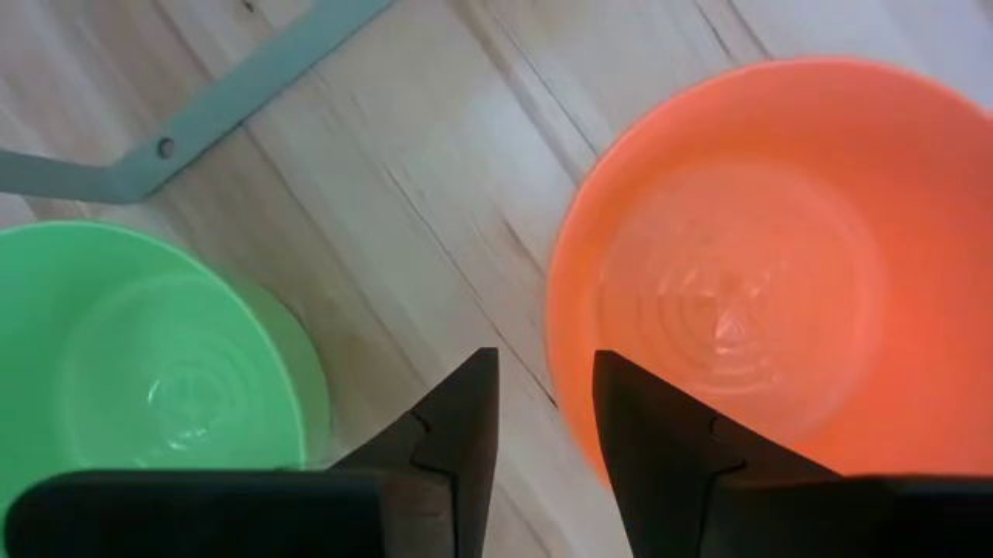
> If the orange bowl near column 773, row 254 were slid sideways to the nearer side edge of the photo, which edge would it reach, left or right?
right
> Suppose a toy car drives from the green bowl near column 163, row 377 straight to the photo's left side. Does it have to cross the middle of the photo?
no
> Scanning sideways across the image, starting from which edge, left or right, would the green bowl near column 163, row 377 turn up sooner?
left
